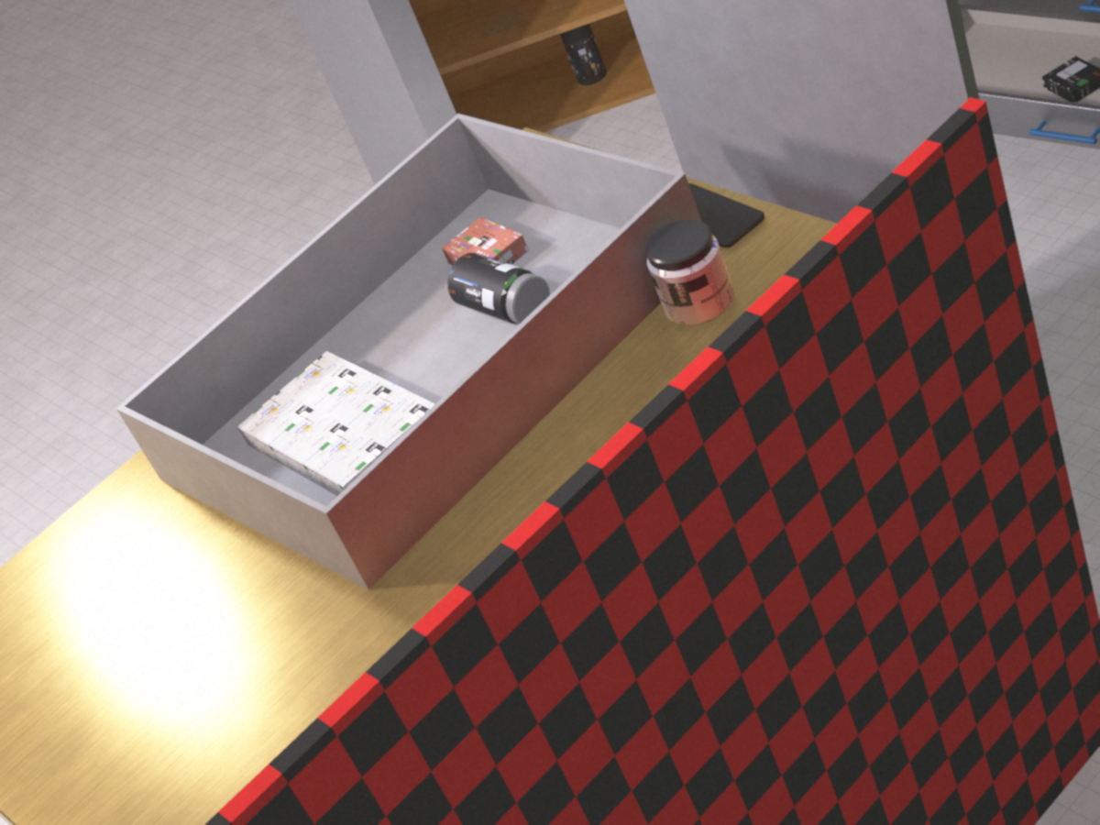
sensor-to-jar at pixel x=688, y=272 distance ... 225 cm.
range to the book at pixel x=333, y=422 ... 233 cm.
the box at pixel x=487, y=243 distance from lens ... 251 cm.
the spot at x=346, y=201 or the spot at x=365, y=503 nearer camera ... The spot at x=365, y=503.
